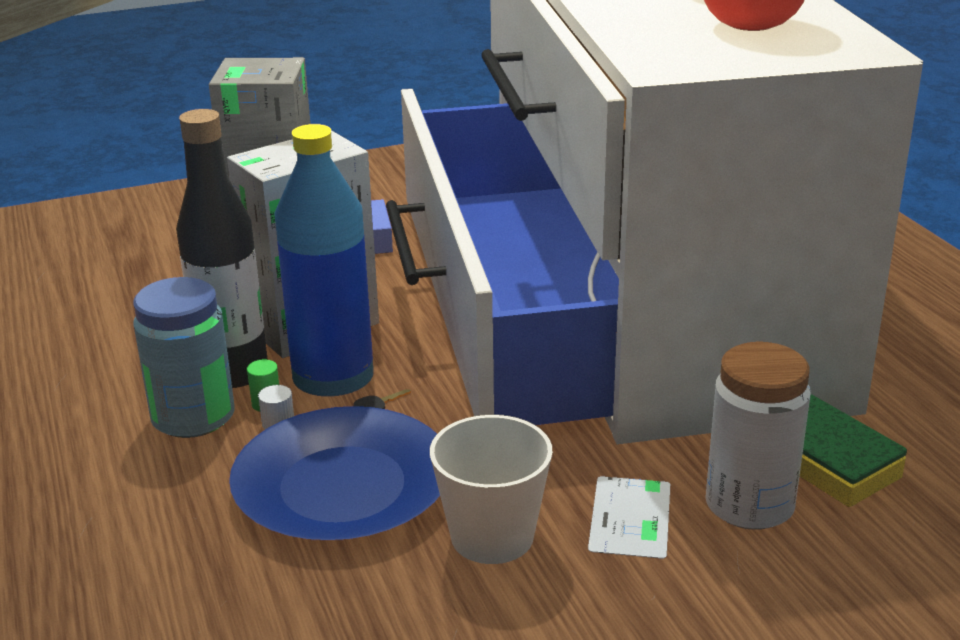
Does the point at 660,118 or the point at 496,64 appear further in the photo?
the point at 496,64

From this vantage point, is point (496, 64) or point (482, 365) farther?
point (496, 64)

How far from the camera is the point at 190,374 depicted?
980 millimetres

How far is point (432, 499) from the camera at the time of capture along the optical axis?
91.3cm

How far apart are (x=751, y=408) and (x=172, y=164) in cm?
323.7

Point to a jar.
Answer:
(757, 435)

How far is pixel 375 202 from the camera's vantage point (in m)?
1.325

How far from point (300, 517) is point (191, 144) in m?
0.299

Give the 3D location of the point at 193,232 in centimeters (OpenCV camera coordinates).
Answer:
(-22.6, -6.9, 100.7)

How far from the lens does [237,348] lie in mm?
1059

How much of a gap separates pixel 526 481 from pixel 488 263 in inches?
16.76

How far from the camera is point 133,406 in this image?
3.460 ft

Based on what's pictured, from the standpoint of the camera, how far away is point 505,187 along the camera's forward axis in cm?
136.5

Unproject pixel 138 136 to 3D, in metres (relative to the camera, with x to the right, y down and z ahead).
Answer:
(-1.081, -0.581, 4.048)

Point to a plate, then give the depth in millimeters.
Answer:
(336, 473), 964 millimeters

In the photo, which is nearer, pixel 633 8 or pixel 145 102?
pixel 633 8

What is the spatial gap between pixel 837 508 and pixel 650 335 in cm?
18.3

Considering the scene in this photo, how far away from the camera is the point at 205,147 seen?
3.229 feet

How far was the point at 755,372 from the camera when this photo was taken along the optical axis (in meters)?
0.855
